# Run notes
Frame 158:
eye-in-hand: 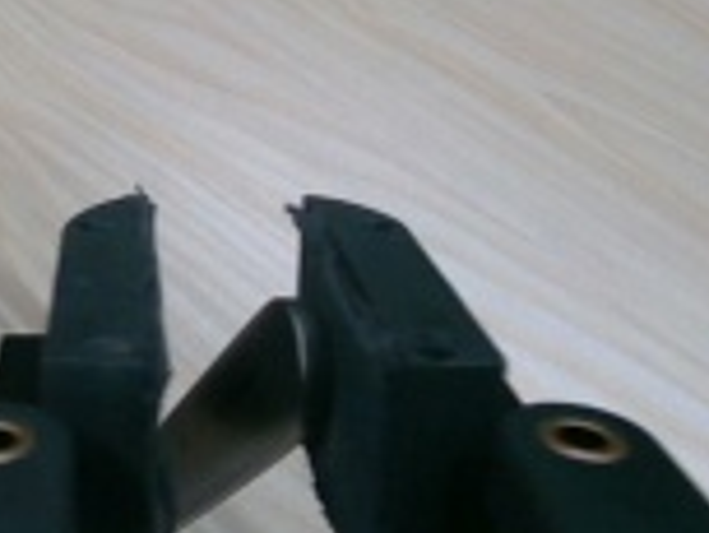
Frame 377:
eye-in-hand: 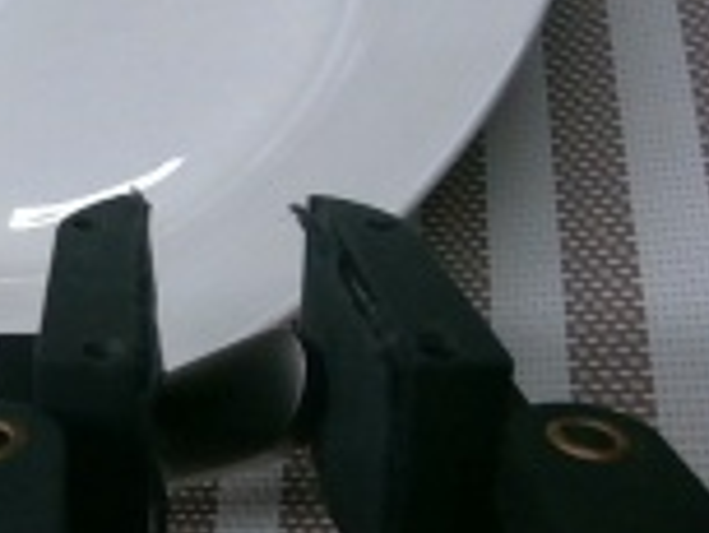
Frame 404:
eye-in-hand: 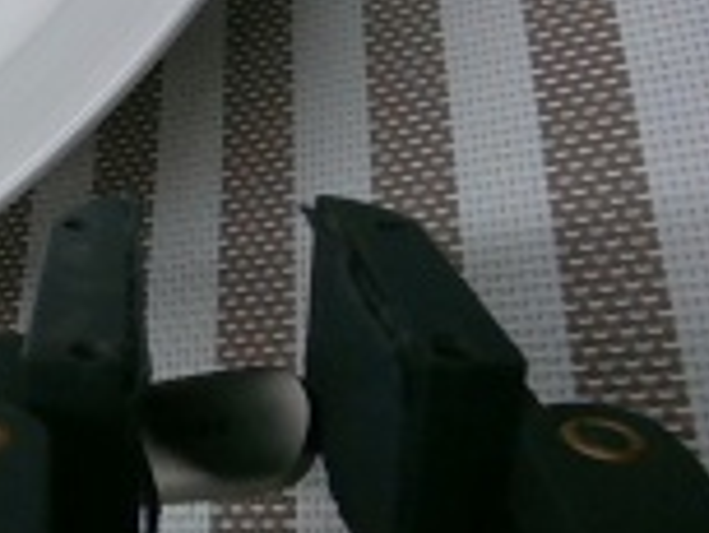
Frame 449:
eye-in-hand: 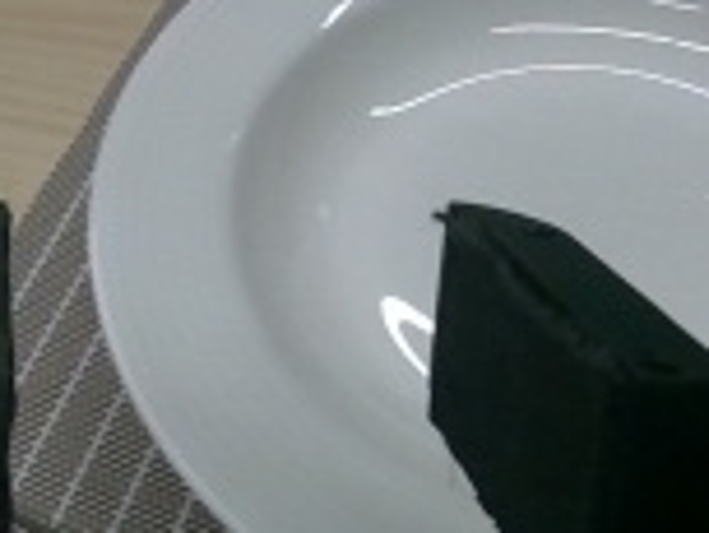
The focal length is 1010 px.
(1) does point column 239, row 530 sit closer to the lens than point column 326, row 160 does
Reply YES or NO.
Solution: YES
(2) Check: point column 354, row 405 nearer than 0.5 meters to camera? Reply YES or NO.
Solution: YES
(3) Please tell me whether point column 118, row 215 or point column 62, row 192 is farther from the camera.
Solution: Point column 62, row 192
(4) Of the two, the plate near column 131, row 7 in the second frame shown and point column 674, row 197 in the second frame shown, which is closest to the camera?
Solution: Point column 674, row 197 in the second frame shown
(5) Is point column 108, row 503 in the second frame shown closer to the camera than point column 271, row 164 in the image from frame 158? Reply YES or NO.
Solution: YES
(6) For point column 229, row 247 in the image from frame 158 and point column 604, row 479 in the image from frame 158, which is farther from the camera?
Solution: Point column 229, row 247 in the image from frame 158
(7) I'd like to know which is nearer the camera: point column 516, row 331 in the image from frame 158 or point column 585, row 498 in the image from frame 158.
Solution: Point column 585, row 498 in the image from frame 158
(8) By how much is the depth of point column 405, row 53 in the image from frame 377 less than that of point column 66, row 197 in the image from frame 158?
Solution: 0.166 meters
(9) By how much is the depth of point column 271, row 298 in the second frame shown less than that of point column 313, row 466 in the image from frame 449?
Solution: 0.050 meters
